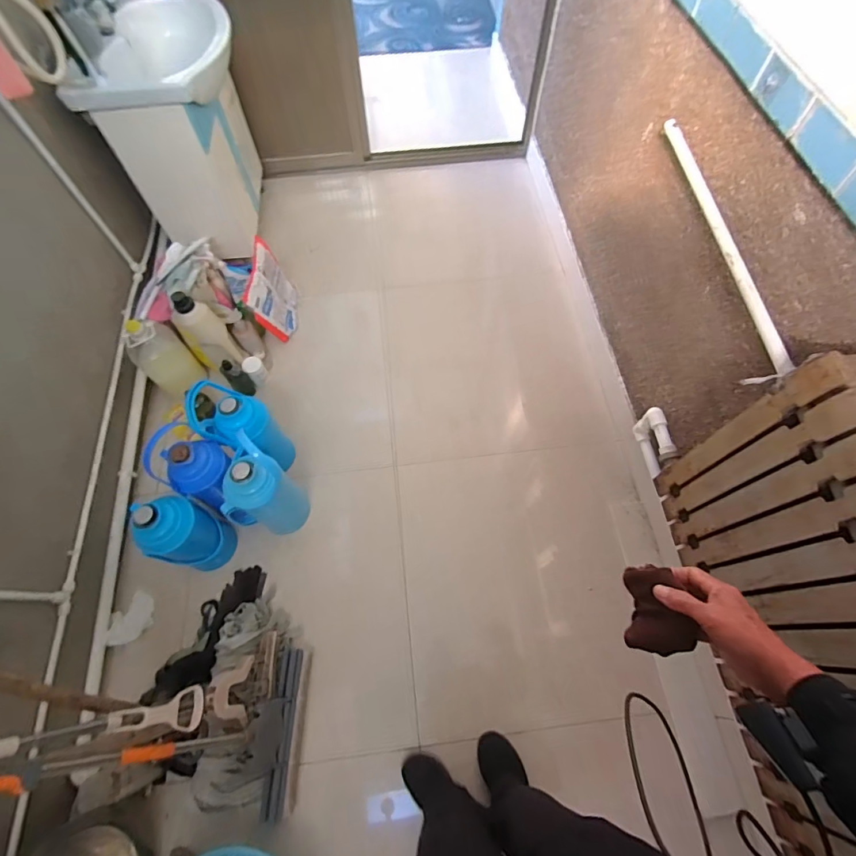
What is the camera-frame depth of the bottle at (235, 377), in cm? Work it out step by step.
Edges: (220, 364), (255, 394)
True size parallel to the image plane: about 15.9 cm
Size in the image = sqrt((255 - 220)^2 + (394 - 364)^2) = 46 px
Focal length: about 440 px
Depth = focal length * true size / size in the image = 440 * 15.9 / 46 = 152.1 cm
